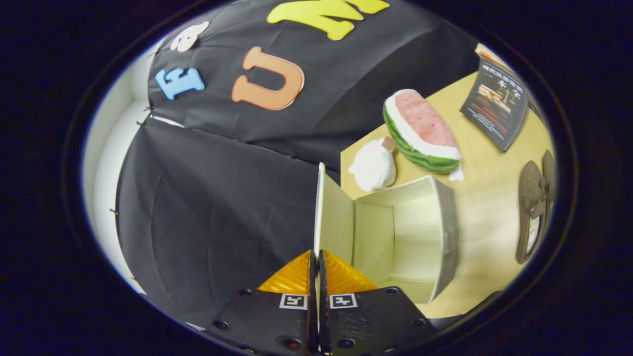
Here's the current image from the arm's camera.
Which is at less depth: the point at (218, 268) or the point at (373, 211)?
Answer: the point at (373, 211)
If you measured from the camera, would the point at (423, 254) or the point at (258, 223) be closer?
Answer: the point at (423, 254)
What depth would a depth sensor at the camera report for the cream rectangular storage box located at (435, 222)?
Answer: 30.1 centimetres
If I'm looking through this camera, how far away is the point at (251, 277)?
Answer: 84.7 centimetres
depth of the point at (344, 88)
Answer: 51.6 centimetres
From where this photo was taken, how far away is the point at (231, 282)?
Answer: 74.7 centimetres
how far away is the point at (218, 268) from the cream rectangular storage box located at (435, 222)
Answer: 118.6 centimetres
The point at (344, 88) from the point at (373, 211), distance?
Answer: 52.1 centimetres
